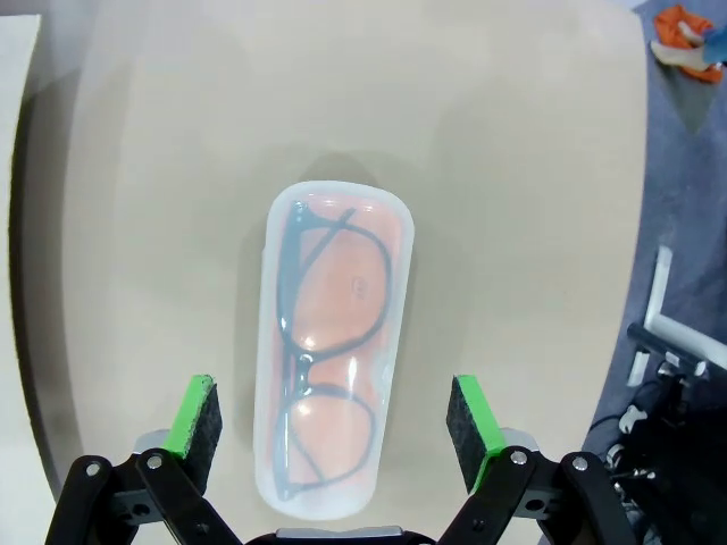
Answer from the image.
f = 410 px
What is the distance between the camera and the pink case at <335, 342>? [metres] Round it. Roughly 0.20m.
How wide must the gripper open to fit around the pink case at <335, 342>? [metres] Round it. Maybe 0.07m.
